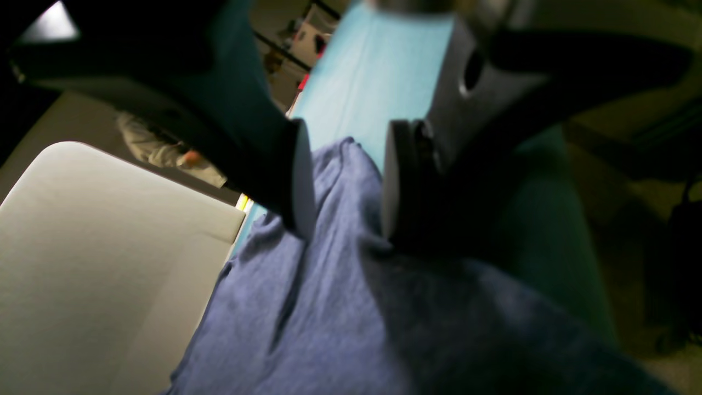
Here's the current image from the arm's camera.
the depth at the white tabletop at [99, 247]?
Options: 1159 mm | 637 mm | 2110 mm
637 mm
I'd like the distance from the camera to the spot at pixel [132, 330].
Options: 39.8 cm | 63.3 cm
63.3 cm
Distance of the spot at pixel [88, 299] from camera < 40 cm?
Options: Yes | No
No
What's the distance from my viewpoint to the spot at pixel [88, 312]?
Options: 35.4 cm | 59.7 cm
59.7 cm
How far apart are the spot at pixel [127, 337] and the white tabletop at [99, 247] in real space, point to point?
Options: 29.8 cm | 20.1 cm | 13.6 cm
20.1 cm
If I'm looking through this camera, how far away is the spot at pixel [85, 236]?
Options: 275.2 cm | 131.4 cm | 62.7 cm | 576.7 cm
62.7 cm
